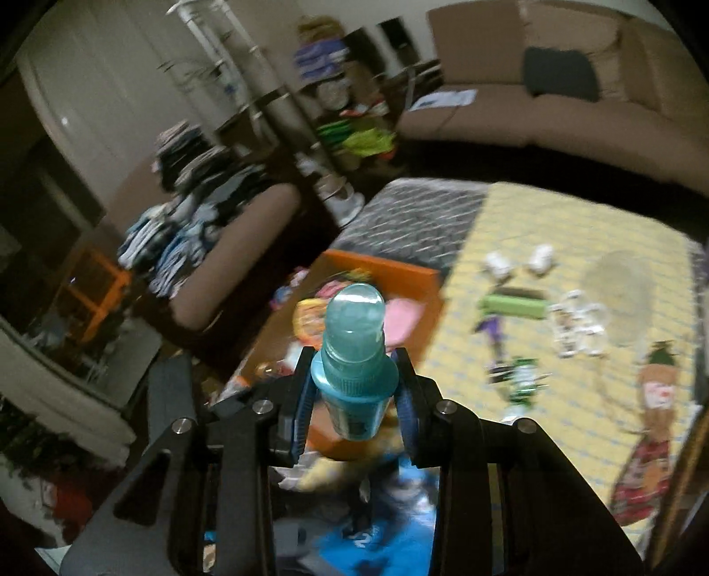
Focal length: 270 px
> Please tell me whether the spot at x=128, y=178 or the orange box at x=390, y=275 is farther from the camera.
The spot at x=128, y=178
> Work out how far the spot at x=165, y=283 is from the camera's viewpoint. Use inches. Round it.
About 35 inches
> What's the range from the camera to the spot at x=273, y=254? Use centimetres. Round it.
About 108 centimetres
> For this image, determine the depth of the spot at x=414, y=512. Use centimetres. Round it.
About 24 centimetres
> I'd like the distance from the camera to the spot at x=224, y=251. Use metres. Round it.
About 0.97 metres
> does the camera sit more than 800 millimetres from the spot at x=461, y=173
Yes
